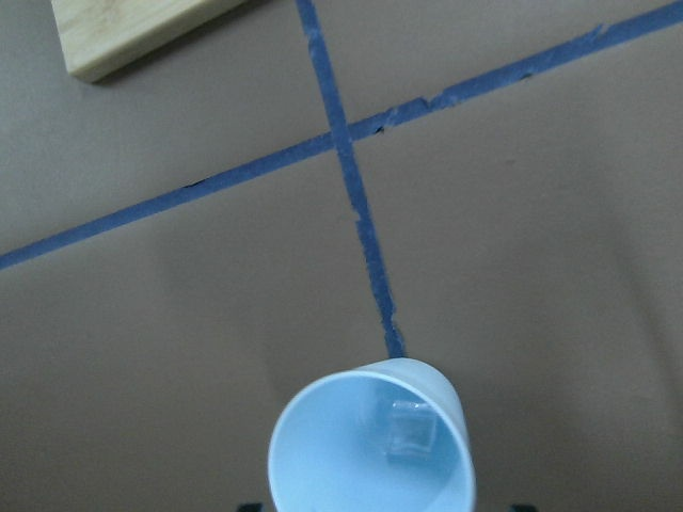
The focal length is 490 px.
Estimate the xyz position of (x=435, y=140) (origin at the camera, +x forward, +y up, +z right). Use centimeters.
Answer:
(25.4, 5.9, 4.8)

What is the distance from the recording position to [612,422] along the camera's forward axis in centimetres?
22.7

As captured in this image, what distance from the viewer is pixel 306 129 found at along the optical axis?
0.905 feet

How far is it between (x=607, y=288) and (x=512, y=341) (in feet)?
0.163

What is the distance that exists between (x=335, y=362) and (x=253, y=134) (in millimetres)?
138

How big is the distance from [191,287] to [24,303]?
13.6 centimetres

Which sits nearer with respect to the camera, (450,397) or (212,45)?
(450,397)

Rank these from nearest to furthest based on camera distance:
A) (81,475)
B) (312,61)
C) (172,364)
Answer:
1. (312,61)
2. (172,364)
3. (81,475)

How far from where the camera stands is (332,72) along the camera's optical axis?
0.271m

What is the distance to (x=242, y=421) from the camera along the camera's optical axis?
28.6 centimetres

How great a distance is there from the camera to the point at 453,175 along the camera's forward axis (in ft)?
0.822

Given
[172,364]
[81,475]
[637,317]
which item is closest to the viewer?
[637,317]

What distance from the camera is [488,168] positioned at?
0.805 ft

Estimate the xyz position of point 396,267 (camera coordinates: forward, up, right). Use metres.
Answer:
(0.259, -0.007, 0.028)

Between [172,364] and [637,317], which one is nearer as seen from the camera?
[637,317]

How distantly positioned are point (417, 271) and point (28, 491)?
1.011ft

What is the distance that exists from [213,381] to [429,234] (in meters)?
0.153

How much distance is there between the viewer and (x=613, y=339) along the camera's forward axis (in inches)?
8.94

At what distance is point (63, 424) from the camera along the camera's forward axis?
32.7 centimetres

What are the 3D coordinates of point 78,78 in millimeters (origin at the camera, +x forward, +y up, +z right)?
(317, 113, -170)

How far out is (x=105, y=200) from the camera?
1.046 feet

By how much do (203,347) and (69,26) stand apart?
220 mm

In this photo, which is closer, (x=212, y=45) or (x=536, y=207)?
(x=536, y=207)
